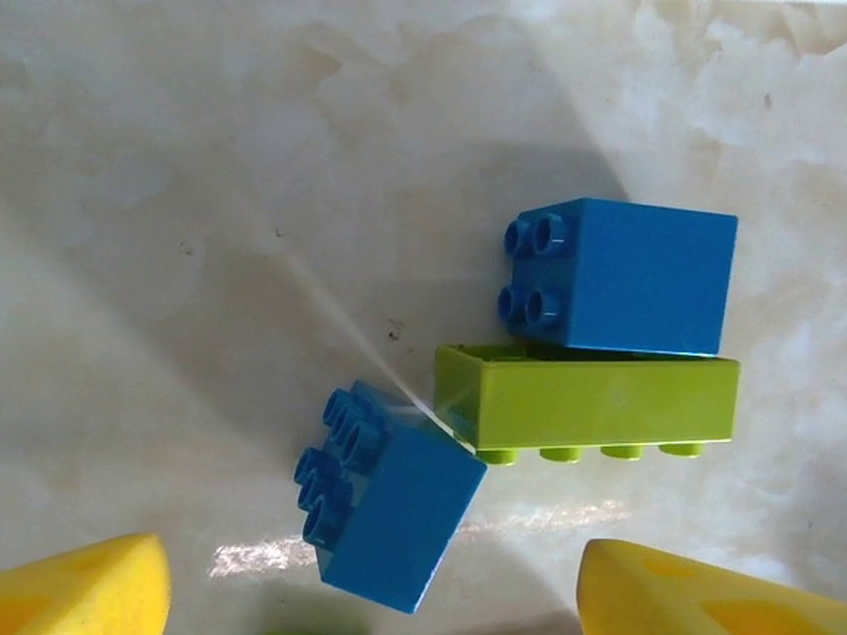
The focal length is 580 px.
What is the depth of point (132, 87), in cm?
12.9
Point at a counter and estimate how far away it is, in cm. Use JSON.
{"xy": [132, 221], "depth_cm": 13.3}
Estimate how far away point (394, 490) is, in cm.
10.4
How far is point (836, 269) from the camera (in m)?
0.17
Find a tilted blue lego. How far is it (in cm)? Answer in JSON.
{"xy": [386, 505], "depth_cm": 10.4}
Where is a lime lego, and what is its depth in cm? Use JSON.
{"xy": [588, 398], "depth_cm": 12.5}
